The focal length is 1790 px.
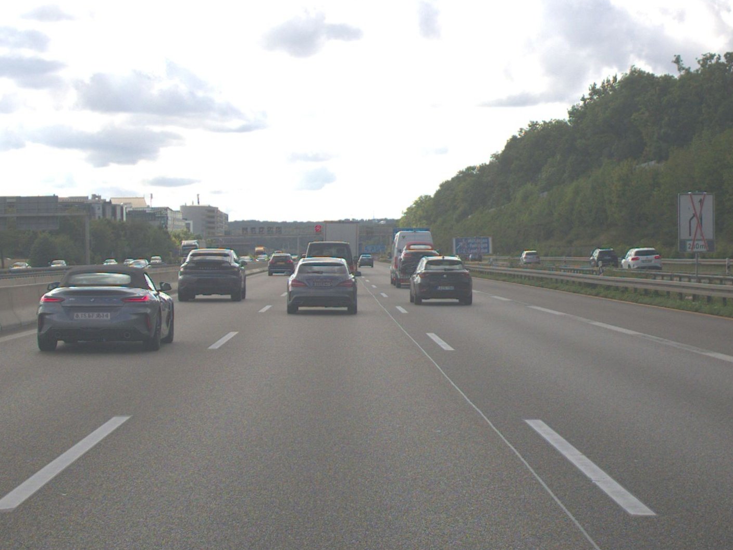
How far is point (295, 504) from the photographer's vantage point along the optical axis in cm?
1084

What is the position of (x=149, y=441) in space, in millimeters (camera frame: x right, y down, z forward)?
(-1758, 1337, 14428)

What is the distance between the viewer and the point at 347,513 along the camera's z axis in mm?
10493

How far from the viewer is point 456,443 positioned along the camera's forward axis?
14.4 metres

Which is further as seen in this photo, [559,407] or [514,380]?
[514,380]

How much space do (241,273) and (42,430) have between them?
129 feet

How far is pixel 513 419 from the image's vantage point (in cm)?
1641

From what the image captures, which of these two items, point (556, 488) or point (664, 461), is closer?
point (556, 488)

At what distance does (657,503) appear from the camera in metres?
10.9

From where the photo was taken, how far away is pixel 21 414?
54.8 ft

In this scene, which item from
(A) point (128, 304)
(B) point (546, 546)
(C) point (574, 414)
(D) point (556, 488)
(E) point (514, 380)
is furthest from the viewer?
(A) point (128, 304)

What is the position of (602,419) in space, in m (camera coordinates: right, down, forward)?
(2.19, 1.33, 16.58)

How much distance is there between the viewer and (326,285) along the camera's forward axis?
4305 cm

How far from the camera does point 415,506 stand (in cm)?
1080

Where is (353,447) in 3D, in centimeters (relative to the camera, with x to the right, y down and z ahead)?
(-10, 136, 1421)

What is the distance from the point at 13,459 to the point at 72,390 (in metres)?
6.35

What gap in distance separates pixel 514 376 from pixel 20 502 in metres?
12.0

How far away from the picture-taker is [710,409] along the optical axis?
58.1ft

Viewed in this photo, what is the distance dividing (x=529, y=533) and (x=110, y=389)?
10432mm

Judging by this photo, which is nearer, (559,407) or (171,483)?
(171,483)

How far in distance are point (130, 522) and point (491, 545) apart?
2.13 meters

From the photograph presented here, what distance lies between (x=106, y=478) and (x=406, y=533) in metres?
2.98

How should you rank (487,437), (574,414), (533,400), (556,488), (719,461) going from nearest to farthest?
(556,488) < (719,461) < (487,437) < (574,414) < (533,400)
